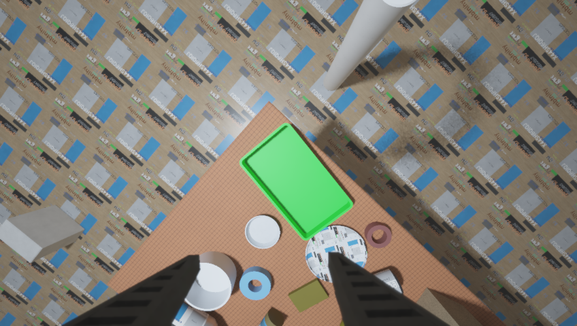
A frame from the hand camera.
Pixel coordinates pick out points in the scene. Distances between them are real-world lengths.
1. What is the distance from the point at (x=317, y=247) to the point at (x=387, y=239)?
15.0 centimetres
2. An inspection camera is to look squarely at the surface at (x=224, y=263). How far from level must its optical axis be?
3 degrees
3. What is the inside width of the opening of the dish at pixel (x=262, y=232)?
7.2 centimetres
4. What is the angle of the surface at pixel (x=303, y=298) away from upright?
90 degrees
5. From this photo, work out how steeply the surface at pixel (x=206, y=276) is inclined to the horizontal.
0 degrees
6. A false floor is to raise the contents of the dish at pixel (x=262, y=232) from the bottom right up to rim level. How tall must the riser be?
1.1 centimetres
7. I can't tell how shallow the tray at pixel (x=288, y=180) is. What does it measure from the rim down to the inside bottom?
2.3 centimetres
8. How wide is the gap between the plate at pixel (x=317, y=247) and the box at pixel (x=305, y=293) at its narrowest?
0.7 centimetres
